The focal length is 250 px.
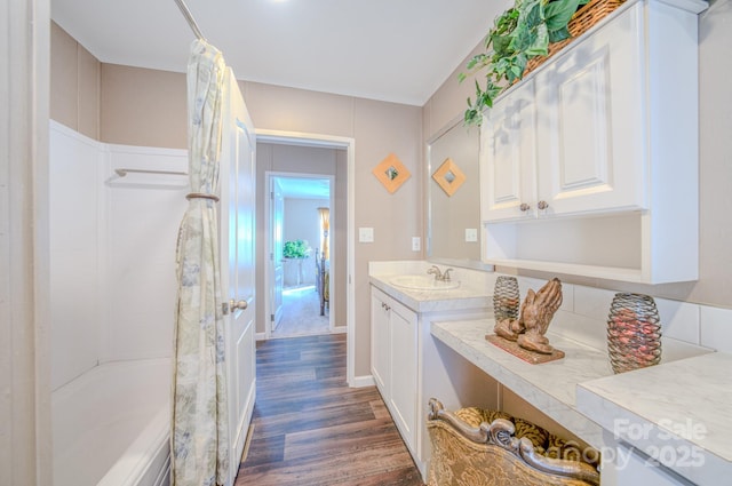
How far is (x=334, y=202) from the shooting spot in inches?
132

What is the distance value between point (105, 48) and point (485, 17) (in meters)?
2.40

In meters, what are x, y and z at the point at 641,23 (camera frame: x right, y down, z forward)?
(0.71, -0.57, 0.65)

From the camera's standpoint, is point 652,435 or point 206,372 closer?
point 652,435

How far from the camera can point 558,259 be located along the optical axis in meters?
1.11

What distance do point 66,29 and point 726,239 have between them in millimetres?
3130

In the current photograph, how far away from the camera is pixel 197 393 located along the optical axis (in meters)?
1.01

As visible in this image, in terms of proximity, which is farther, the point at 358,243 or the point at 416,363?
the point at 358,243

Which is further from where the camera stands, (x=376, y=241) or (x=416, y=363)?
(x=376, y=241)

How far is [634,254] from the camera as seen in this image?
848 mm

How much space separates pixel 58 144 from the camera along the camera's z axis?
4.60ft

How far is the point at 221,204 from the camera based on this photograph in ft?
3.90

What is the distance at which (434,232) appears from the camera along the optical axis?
210 centimetres

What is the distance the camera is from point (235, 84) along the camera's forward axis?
4.25 ft

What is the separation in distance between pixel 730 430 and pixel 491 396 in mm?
1119

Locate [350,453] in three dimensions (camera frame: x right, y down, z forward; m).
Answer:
(-0.09, 1.21, 1.45)

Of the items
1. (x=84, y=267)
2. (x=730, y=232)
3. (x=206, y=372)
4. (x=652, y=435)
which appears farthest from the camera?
(x=84, y=267)

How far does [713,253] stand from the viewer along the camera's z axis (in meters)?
0.69

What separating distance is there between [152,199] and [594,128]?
2.42 m

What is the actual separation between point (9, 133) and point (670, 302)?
1.63 m

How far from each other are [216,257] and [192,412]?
0.62m

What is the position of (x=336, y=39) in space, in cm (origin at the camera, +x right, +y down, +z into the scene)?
(-18, -128, 158)

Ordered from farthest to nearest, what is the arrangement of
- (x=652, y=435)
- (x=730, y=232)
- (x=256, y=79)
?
(x=256, y=79) → (x=730, y=232) → (x=652, y=435)
